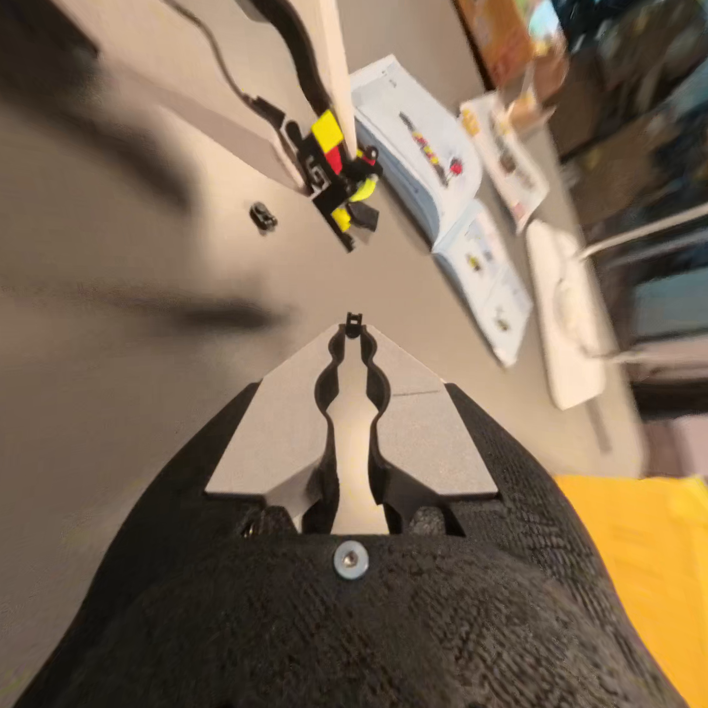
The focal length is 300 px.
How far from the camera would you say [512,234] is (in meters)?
0.33

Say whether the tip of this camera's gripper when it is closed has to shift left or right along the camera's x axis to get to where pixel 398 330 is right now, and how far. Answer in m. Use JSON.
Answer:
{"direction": "right", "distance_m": 0.031}

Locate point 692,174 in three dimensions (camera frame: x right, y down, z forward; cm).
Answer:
(343.8, -181.9, 301.9)

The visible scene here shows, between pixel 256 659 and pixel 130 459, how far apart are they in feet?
0.33

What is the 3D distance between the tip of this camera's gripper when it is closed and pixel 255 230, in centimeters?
7.2

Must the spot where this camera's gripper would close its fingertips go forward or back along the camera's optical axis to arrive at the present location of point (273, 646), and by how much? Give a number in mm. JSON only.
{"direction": "back", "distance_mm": 112}

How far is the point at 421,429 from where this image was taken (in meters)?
0.08

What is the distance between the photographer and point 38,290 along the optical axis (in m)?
0.10

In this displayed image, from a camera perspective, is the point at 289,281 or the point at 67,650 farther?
the point at 289,281

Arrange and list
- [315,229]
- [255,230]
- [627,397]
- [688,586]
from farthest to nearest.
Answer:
[627,397] → [688,586] → [315,229] → [255,230]

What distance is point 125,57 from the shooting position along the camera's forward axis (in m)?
0.07

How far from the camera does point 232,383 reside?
13.7 cm

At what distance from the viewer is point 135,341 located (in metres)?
0.12

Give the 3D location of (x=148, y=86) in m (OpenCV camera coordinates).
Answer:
(-0.055, -0.072, 0.079)

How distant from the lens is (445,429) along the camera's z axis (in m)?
0.08

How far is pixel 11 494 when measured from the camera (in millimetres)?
93

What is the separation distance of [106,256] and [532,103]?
549 millimetres

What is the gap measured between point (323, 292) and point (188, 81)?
105mm

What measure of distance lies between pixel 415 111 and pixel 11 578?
1.090 feet

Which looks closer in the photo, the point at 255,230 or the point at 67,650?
the point at 67,650

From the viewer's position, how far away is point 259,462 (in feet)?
0.23

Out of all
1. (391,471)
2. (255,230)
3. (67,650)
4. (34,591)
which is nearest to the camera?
(67,650)

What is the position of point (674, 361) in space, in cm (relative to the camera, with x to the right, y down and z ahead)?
(341.8, 7.7, 316.3)

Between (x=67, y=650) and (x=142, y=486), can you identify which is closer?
(x=67, y=650)

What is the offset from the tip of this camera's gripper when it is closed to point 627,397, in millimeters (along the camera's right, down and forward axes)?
(478, 89, 365)

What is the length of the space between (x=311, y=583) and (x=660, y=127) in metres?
4.02

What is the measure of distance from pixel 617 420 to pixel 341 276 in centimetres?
53.2
